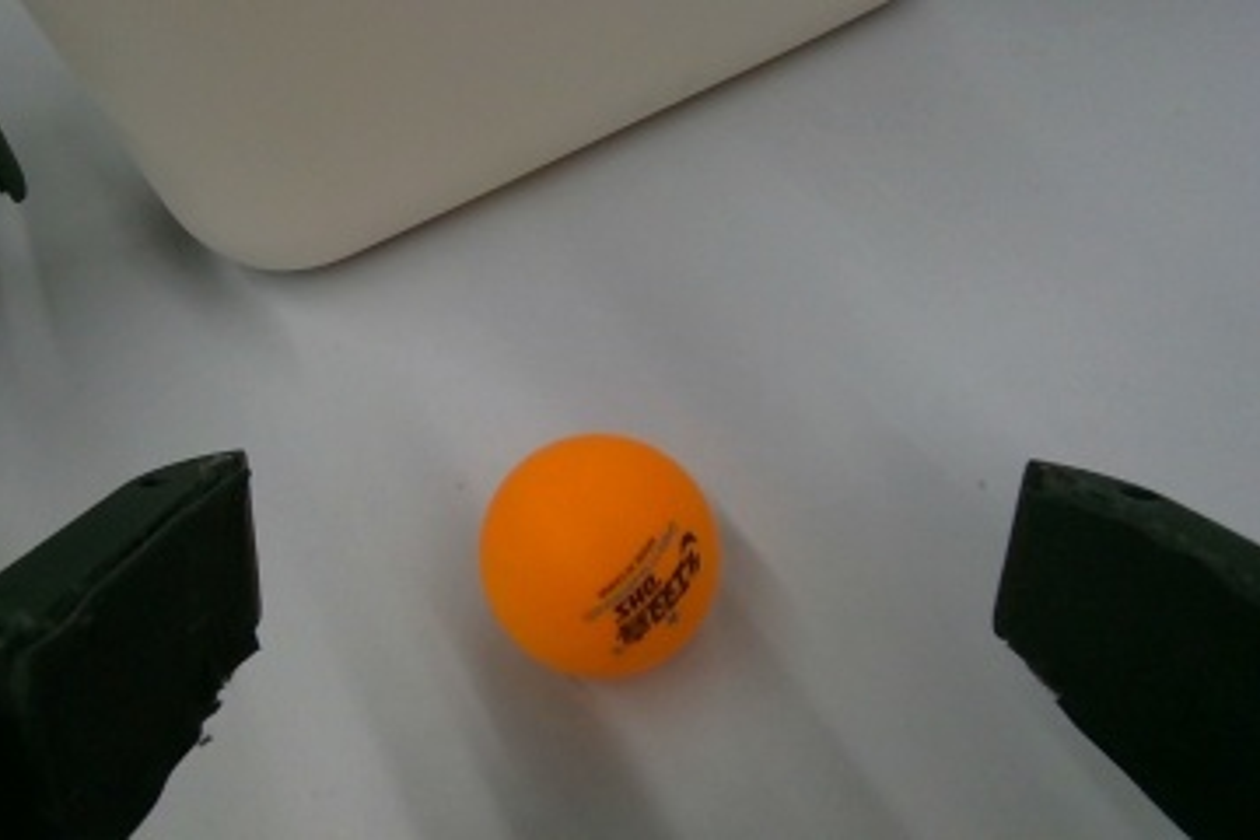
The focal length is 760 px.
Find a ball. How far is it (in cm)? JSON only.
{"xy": [603, 558], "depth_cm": 11.1}
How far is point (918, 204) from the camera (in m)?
0.194
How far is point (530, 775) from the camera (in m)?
0.130
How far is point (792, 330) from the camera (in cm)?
17.6
